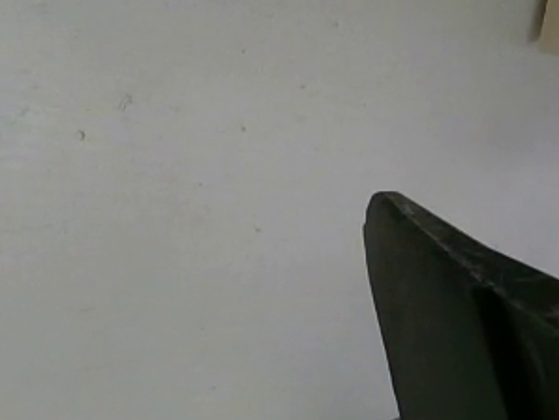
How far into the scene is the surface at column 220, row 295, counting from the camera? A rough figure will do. about 0.34 m
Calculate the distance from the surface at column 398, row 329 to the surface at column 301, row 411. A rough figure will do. about 0.34 m
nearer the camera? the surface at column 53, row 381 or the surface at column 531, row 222 the surface at column 53, row 381
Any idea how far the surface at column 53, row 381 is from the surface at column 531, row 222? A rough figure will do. about 0.47 m
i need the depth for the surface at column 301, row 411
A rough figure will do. about 0.46 m
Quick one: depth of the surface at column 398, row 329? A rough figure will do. about 0.13 m
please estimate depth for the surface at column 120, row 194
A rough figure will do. about 0.26 m
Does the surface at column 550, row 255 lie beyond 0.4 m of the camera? yes
